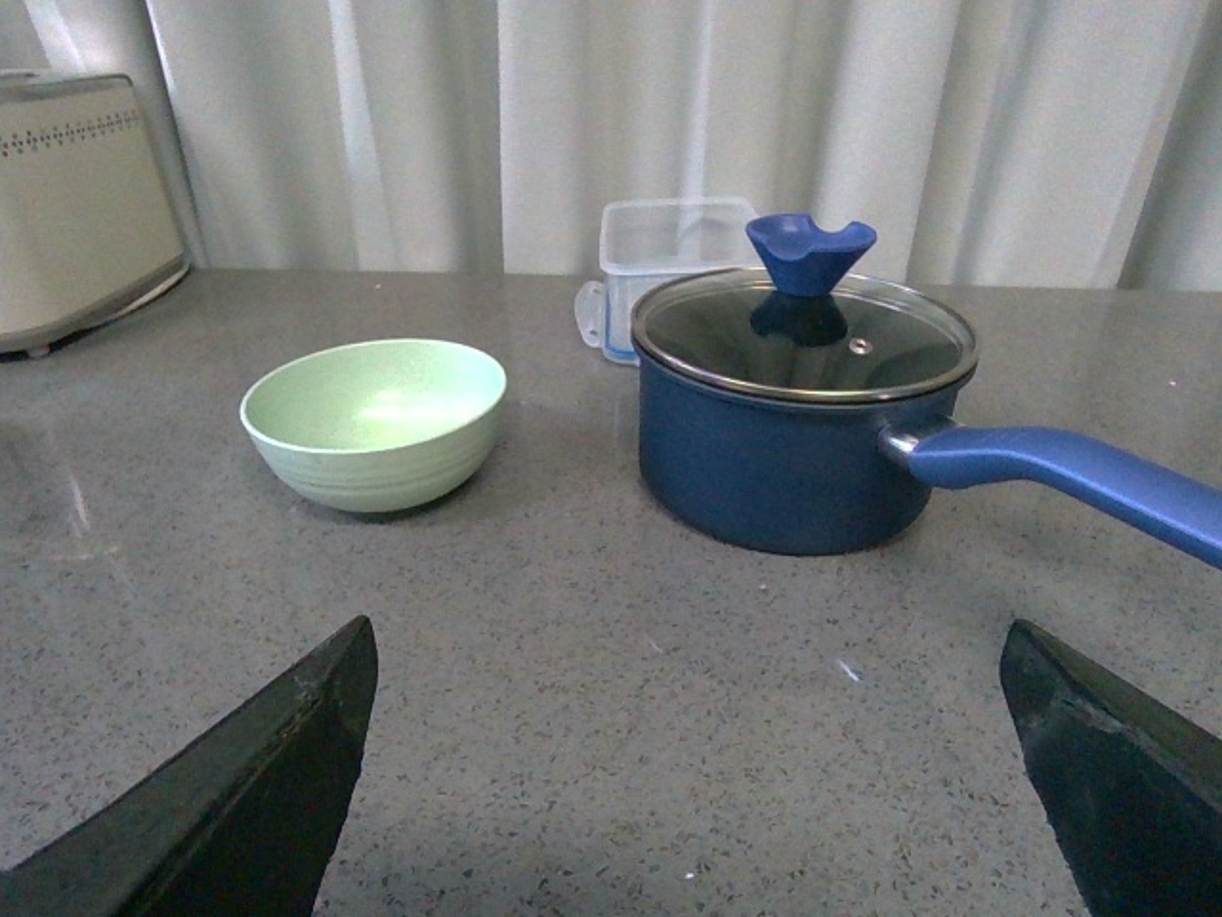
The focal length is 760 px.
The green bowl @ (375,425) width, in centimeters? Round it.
12cm
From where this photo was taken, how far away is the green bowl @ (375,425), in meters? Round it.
0.45m
